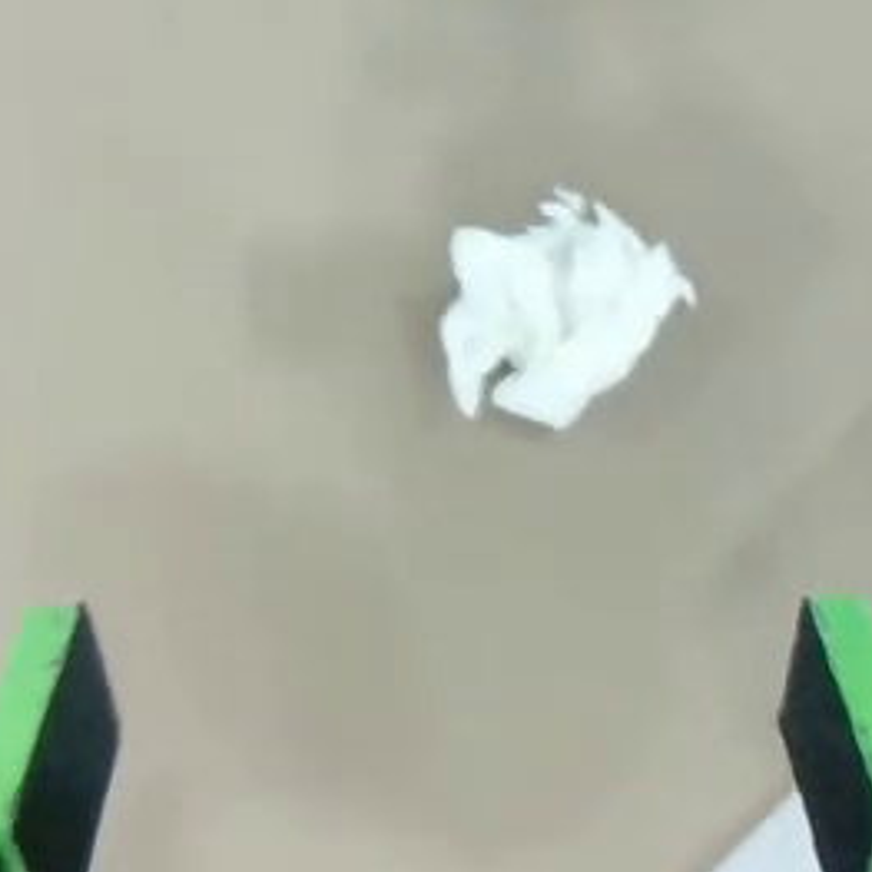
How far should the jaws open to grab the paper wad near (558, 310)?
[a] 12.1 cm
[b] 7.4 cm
[b]
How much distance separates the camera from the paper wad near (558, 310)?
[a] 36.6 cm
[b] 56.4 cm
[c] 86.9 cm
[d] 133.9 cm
[a]
